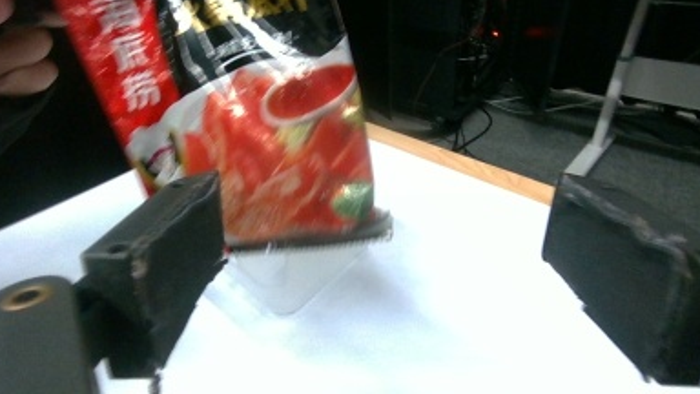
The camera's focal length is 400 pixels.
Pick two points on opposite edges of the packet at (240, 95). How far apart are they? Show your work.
True size ≈ 13.5 cm
Endpoints: (111, 123), (354, 72)
Size in the image = √((354 − 111)² + (123 − 72)²) = 248 px
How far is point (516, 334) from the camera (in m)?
0.329
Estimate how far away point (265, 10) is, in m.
0.193
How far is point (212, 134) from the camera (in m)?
0.206
